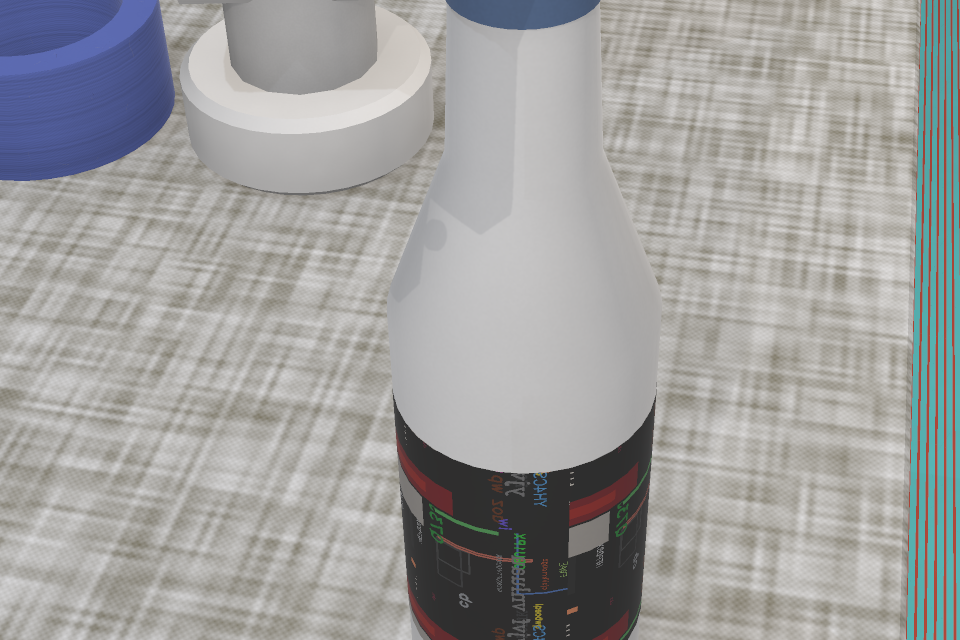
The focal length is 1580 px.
1. Estimate the real-world distance between the point at (74, 585) and the point at (372, 337). Use inches. Just the number.
5.3
2. I wonder if the point at (9, 94) is further away from the camera than the point at (923, 100). Yes or no?
No
3. What depth does the camera see the point at (627, 147) at, in inches? Just the number.
24.8
4. What depth does the camera see the point at (372, 337) at, in inches? Just the number.
21.5
5. What depth would a depth sensor at the camera report for the point at (709, 64), in inches? Just the number.
26.6
6. Check if the point at (366, 358) is closer to camera than the point at (74, 585). Yes or no?
No
7. How far are the point at (366, 358) and the point at (627, 147) from each other, in inches? Just the number.
6.2
